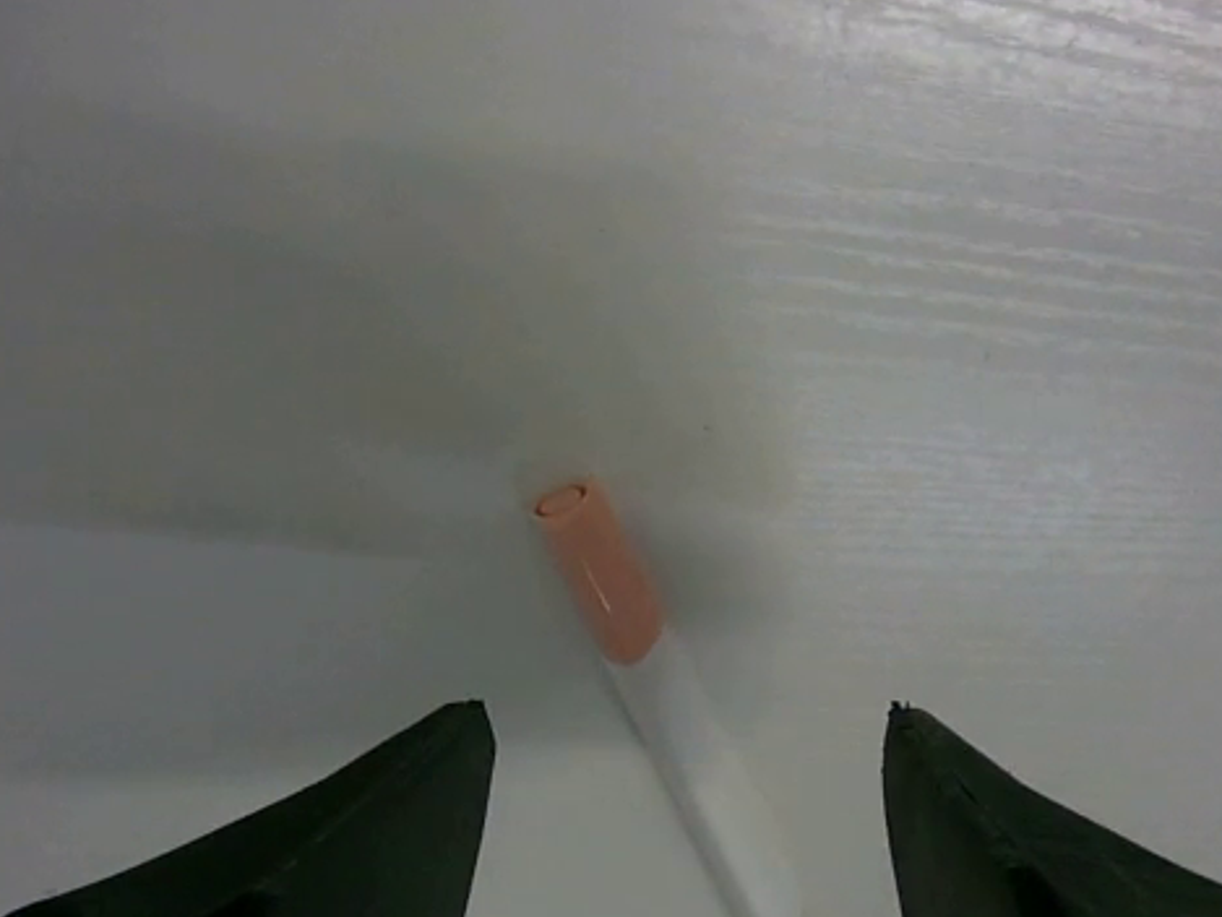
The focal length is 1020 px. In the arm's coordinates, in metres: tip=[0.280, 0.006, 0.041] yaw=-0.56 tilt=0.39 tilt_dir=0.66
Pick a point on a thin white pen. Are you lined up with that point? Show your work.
Thin white pen: pixel (676, 722)
Where the gripper would land: (657, 614)
Error right in the image ≈ 0.003 m
Error up in the image ≈ -0.025 m
Image right, in the arm's axes = (cos(yaw), sin(yaw)) = (cos(-0.56), sin(-0.56)) = (0.847, -0.531)
Image up, in the arm's axes = (-sin(yaw), cos(yaw)) = (0.531, 0.847)
Move = error right · image right + error up · image up = 0.003 · (0.847, -0.531) + (-0.025) · (0.531, 0.847) = (-0.011, -0.023) m
New position = tip + move = (0.280, 0.006) + (-0.011, -0.023) = (0.269, -0.017) m
Length of the move = √((-0.011)² + (-0.023)²) = 0.025 m
Lined up (within 0.02 m)? 0.025 ≥ 0.02, so no
